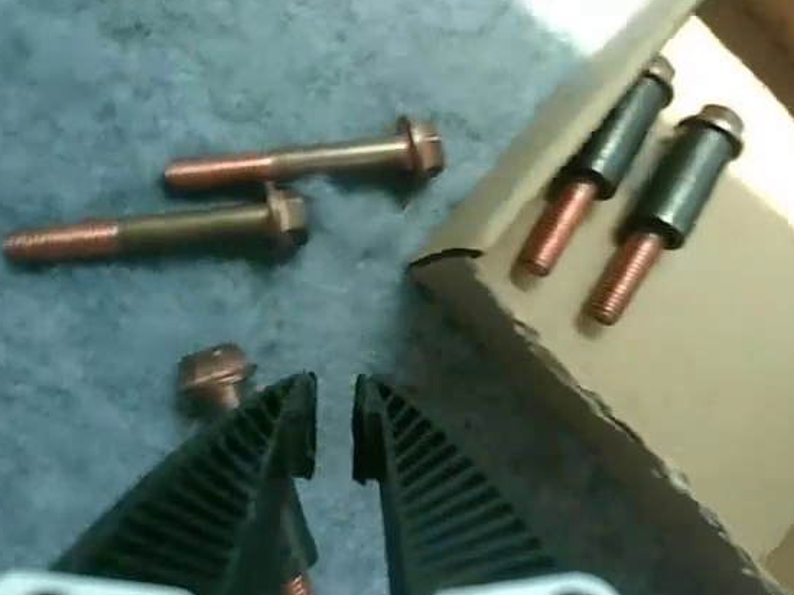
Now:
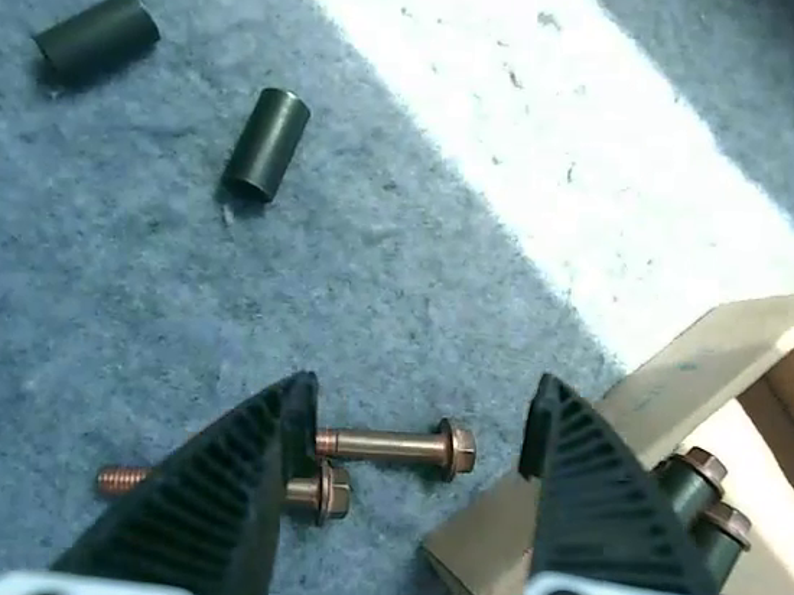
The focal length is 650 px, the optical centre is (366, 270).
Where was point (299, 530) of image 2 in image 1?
[264, 273]
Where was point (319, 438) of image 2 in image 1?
[260, 162]
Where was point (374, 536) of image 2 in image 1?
[350, 265]
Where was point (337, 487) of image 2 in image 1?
[289, 203]
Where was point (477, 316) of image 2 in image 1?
[414, 2]
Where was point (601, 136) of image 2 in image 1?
out of view
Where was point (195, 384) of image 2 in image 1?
[94, 130]
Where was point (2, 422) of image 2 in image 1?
out of view
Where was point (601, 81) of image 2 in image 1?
out of view
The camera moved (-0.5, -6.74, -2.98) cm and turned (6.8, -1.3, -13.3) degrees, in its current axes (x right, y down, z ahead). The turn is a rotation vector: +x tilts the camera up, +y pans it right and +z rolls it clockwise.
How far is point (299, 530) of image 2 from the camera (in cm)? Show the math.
Match in image 1: (264, 273)
Lens distortion: small
Without the rotation = (264, 273) rotated by (-6.8, 1.3, 13.3) degrees = (272, 328)
Disparity in y = 328 - 530 = -202 px
Pixels from centre = 328 - 270 = 58 px
Depth = (focal length * move down - pixels from centre * move ahead) / disparity = (650 * (-6.74) - 58 * (-2.98)) / (-202) = (-4381 - (-172.84)) / (-202) = -4208.16 / (-202) = 20.8 cm
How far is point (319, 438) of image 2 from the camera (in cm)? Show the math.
Match in image 1: (260, 162)
Lens distortion: small
Without the rotation = (260, 162) rotated by (-6.8, 1.3, 13.3) degrees = (295, 220)
Disparity in y = 220 - 438 = -218 px
Pixels from centre = 220 - 270 = -50 px
Depth = (focal length * move down - pixels from centre * move ahead) / disparity = (650 * (-6.74) - (-50) * (-2.98)) / (-218) = (-4381 - 149) / (-218) = -4530 / (-218) = 20.8 cm
